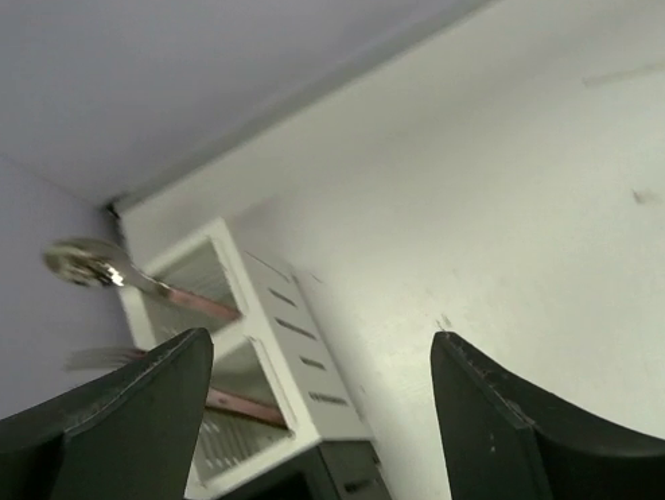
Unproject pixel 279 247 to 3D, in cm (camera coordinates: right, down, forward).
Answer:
(-5.4, -0.2, 54.3)

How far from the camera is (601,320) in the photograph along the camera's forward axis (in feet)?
1.37

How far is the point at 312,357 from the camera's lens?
1.374ft

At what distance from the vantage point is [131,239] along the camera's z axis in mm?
615

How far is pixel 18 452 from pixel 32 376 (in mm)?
438

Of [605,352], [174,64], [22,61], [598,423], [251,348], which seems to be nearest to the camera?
[598,423]

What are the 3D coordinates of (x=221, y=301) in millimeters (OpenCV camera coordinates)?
(-98, 45, 462)

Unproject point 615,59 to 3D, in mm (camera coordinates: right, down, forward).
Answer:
(260, -174, 486)

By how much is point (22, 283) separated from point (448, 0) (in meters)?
0.51

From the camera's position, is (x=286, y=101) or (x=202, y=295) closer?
(x=202, y=295)

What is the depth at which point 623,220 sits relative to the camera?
17.20 inches

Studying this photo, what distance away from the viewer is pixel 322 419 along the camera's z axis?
0.36 m

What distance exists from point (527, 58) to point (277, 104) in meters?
0.27

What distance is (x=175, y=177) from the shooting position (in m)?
0.63

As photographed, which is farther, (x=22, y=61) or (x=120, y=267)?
(x=22, y=61)

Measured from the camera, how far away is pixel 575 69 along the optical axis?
0.50 metres

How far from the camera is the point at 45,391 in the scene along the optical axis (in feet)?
1.45

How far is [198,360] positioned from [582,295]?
1.236 ft

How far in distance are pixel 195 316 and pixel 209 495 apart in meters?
0.16

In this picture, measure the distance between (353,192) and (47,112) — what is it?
0.31 metres

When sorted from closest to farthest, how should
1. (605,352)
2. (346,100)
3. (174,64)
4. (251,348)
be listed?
(251,348)
(605,352)
(174,64)
(346,100)

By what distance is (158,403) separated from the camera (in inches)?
4.25

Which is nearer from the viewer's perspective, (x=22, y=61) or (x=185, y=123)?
(x=22, y=61)
